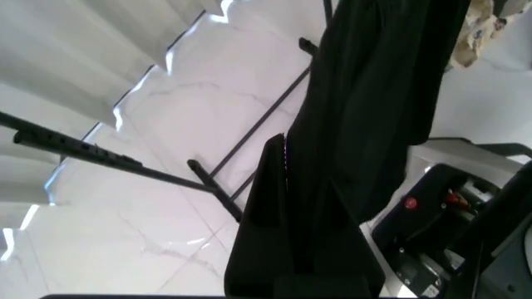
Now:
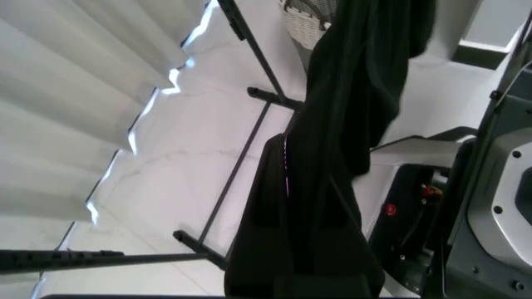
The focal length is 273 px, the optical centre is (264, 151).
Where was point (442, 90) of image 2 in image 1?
[508, 99]
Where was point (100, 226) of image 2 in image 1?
[122, 134]
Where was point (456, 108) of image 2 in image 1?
[515, 122]
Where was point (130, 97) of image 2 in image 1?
[178, 13]
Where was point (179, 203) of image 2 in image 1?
[200, 135]
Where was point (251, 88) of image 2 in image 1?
[303, 39]
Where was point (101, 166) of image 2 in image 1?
[135, 77]
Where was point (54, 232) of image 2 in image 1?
[79, 126]
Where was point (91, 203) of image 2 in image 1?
[117, 110]
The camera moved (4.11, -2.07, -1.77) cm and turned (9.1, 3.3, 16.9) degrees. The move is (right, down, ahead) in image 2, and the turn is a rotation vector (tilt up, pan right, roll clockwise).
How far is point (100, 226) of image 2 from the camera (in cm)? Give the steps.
Same point in image 1: (122, 134)
Lens distortion: small
Without the rotation = (122, 134) rotated by (-9.1, -3.3, -16.9) degrees = (107, 224)
Disparity in x = 107 - 100 = 7 px, too small to triangulate
Depth by eye ~ 130.8 cm
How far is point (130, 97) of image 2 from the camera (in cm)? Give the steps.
Same point in image 1: (178, 13)
Lens distortion: small
Without the rotation = (178, 13) rotated by (-9.1, -3.3, -16.9) degrees = (137, 92)
Disparity in x = 137 - 130 = 7 px, too small to triangulate
Depth by eye ~ 135.6 cm
